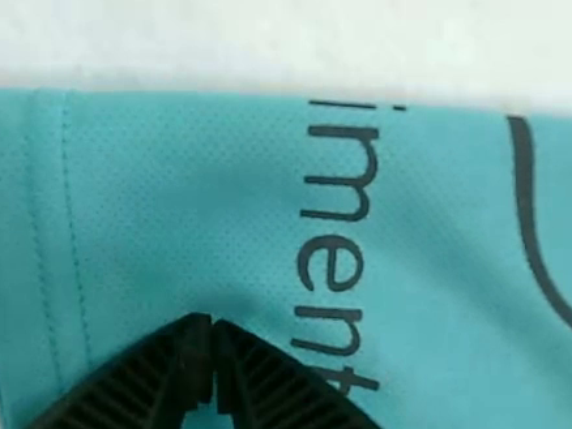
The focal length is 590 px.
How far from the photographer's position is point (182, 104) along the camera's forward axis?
11.3cm

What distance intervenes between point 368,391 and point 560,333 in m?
0.042

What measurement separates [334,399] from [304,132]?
0.050 meters

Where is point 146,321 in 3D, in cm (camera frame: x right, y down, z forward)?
(-2.9, 2.2, 12.0)

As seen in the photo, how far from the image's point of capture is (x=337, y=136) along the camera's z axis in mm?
117

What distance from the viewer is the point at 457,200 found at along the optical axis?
0.399ft

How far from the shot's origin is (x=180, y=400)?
0.361ft

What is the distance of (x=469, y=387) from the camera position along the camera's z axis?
0.132 m

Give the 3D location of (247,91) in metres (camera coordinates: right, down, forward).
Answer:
(-0.008, -0.025, 0.123)

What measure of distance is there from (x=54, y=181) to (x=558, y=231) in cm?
10.1

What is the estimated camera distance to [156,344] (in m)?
0.111

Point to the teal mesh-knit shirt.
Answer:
(188, 224)

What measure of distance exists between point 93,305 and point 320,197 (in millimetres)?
51

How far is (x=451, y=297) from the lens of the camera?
128 millimetres

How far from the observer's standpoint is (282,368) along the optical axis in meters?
0.104
